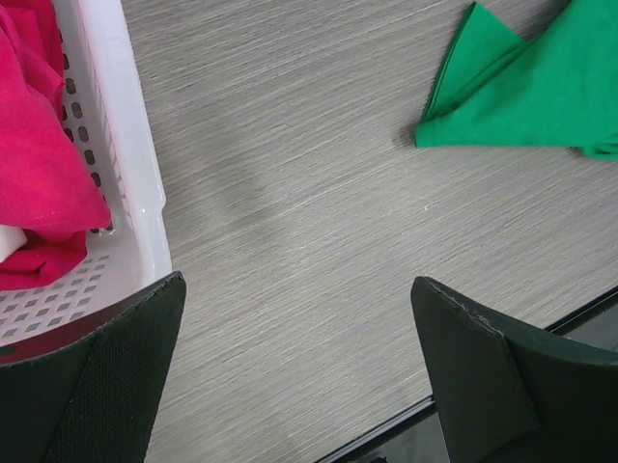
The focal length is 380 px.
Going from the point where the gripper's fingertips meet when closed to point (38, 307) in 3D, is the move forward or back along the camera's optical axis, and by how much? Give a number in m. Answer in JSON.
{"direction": "forward", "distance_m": 0.055}

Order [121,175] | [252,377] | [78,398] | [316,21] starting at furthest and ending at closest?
[252,377] → [316,21] → [121,175] → [78,398]

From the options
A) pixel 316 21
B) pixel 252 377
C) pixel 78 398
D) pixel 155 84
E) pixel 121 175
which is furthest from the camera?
pixel 252 377

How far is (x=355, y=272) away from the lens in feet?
1.076

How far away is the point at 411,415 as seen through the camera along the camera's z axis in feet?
1.192

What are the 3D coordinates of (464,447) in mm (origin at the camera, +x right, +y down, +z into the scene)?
(42, 57, 101)

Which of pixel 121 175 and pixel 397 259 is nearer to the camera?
pixel 121 175

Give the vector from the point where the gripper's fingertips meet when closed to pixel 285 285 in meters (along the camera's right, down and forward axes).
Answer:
(-0.017, 0.025, 0.165)

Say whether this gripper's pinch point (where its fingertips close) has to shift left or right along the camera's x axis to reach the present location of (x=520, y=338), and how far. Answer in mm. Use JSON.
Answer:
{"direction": "right", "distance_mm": 50}

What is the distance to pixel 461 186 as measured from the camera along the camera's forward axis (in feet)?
1.125

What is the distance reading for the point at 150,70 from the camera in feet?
0.874

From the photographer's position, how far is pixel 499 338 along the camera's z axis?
8.4cm

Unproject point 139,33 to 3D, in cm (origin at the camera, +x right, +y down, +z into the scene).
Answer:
(-11.9, -14.0, 26.1)

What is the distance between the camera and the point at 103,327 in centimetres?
8.9

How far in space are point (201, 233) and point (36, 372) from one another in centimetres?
23.0

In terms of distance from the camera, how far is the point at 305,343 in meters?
0.326

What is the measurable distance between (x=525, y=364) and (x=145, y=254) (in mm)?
163

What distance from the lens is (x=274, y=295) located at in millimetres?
313

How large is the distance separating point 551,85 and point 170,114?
12.21 inches

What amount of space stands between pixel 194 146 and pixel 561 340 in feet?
0.851

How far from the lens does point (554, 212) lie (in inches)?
14.74

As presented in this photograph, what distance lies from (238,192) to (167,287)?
0.569ft

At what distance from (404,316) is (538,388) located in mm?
284

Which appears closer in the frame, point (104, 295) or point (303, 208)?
point (104, 295)

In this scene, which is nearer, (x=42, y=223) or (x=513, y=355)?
(x=513, y=355)

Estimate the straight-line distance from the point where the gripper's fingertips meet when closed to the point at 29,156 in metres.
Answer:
0.152

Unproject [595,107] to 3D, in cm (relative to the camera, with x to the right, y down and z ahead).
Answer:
(25.0, -11.1, 32.9)
